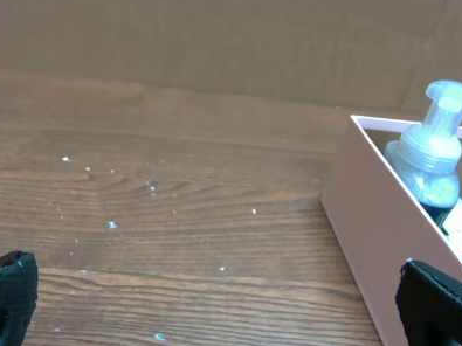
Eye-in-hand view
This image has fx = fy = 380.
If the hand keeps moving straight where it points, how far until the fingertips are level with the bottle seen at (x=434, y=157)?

The bottle seen at (x=434, y=157) is 0.168 m ahead.

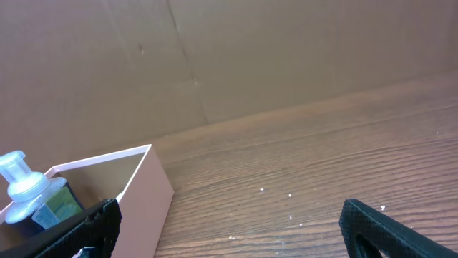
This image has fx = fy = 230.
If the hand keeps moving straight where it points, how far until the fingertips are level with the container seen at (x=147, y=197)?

The container seen at (x=147, y=197) is 0.184 m ahead.

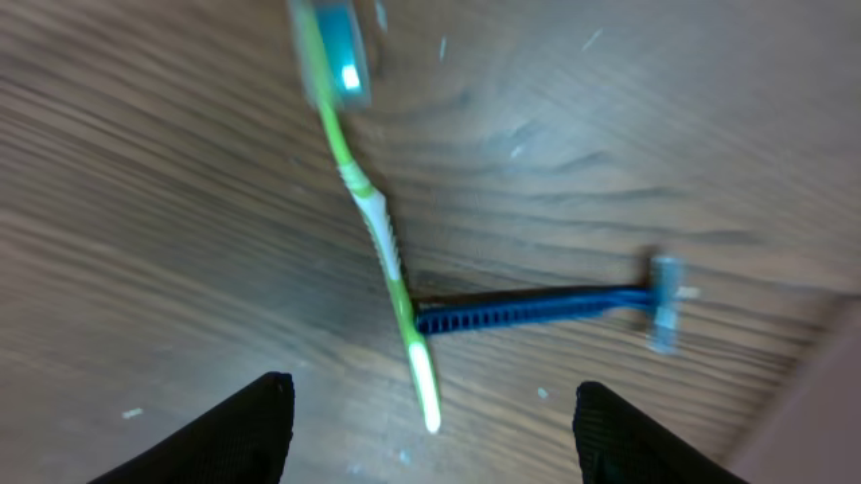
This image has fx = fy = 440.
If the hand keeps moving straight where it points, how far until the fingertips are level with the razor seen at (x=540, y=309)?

The razor seen at (x=540, y=309) is 0.089 m ahead.

